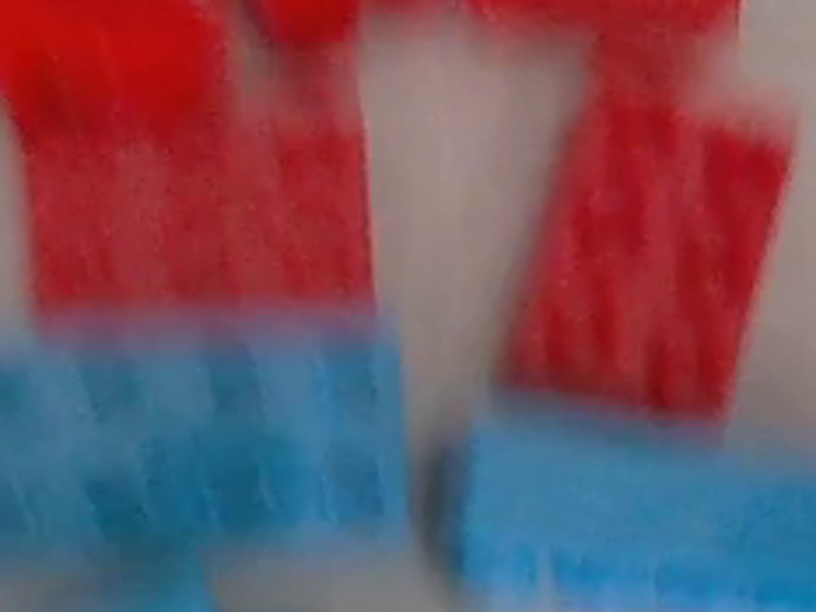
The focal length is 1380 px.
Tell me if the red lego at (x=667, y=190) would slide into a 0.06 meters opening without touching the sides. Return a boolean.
true
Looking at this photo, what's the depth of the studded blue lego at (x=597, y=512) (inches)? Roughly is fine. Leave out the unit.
7
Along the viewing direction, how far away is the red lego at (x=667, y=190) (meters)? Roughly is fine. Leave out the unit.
0.20
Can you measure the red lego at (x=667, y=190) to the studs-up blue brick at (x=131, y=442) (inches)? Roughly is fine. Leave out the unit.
3
